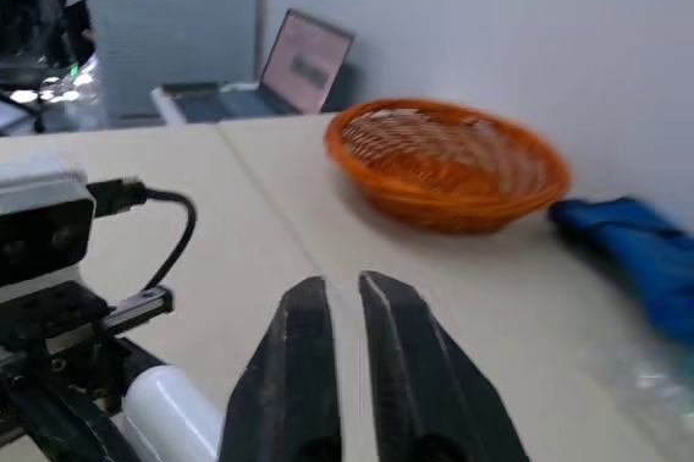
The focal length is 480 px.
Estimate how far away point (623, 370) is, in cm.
39.7
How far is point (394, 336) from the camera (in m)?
0.072
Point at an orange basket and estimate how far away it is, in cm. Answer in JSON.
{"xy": [445, 168], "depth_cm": 64.4}
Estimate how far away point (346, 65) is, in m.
1.062
